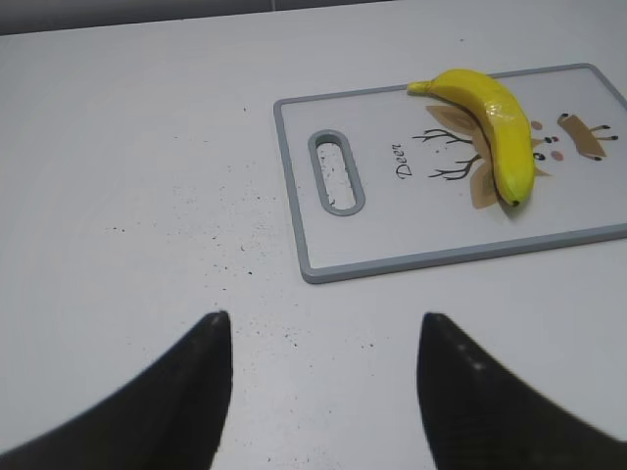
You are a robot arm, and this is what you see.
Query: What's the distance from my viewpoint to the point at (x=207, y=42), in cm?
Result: Depth: 56.4 cm.
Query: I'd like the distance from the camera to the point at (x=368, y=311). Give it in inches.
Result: Roughly 14.0 in.
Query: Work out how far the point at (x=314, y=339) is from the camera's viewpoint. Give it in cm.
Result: The depth is 34.2 cm.
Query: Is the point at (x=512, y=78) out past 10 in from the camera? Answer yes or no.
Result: Yes.
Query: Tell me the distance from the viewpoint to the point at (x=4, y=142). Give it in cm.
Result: 46.7 cm or so.
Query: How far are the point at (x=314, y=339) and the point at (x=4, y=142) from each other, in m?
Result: roughly 0.361 m
